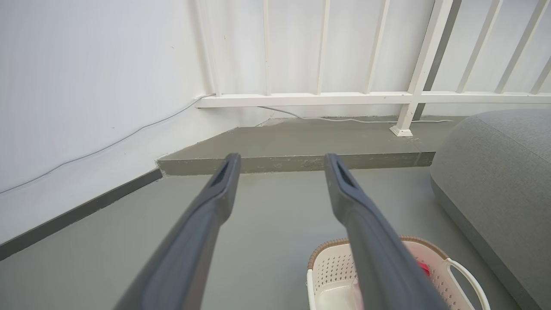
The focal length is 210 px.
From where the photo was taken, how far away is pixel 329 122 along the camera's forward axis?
3.336 ft

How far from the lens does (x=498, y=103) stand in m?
0.930

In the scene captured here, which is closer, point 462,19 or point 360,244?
point 360,244

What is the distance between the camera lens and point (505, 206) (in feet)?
1.360

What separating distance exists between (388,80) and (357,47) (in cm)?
24.1

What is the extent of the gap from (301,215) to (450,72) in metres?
0.979

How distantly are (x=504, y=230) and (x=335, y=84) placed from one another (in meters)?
0.792

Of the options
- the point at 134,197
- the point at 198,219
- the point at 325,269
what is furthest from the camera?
the point at 134,197

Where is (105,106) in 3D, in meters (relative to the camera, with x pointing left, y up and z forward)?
(0.480, 0.120, 0.592)

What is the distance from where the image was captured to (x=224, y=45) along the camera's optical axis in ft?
2.573

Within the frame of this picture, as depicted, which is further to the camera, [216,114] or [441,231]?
[216,114]

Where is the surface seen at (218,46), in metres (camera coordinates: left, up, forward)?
(0.201, 0.368, 0.761)

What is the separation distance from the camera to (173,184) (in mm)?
775

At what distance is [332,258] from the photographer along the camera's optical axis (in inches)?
17.86

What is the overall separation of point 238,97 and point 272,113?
0.264 metres

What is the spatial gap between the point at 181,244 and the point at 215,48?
2.692ft

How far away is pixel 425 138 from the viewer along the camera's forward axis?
88.3cm

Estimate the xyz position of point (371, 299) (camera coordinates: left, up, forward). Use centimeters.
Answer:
(-2.9, -4.5, 6.1)

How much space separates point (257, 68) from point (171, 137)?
0.443m

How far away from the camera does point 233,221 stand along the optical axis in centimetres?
64.2

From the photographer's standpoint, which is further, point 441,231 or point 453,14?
point 453,14

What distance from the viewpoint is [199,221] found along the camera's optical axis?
70 millimetres

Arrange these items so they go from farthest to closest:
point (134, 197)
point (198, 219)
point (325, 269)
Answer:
point (134, 197) → point (325, 269) → point (198, 219)
